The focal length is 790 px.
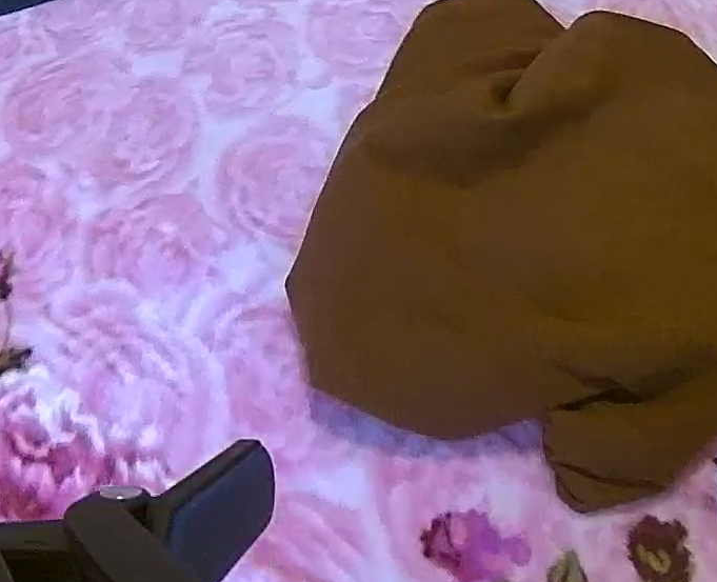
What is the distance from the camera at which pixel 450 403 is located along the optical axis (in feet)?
1.580

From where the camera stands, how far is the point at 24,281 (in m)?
0.570

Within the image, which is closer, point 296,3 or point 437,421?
point 437,421

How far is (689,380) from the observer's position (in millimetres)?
458

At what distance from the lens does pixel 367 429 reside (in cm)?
49.1

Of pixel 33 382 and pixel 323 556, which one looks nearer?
pixel 323 556

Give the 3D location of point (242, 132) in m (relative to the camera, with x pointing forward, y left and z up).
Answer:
(0.650, 0.098, 0.131)

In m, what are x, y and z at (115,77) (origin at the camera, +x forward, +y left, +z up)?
(0.694, 0.230, 0.194)

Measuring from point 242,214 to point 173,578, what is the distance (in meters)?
0.525

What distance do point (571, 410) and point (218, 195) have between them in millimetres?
312

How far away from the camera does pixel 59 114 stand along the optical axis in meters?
0.671

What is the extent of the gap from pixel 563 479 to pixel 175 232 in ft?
1.092

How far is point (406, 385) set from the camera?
49.2 centimetres

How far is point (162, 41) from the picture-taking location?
720 millimetres

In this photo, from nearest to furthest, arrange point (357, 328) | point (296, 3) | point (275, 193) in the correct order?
point (357, 328), point (275, 193), point (296, 3)

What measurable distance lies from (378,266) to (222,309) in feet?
0.370

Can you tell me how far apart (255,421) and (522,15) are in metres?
0.437

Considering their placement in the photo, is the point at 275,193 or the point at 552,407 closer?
the point at 552,407

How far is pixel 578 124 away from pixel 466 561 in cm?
34.9

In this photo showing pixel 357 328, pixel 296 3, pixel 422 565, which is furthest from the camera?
pixel 296 3

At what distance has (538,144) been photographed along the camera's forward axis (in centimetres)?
59.0

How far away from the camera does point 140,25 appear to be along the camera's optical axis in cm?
73.6

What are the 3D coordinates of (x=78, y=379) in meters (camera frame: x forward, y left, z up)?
(0.524, 0.195, -0.061)
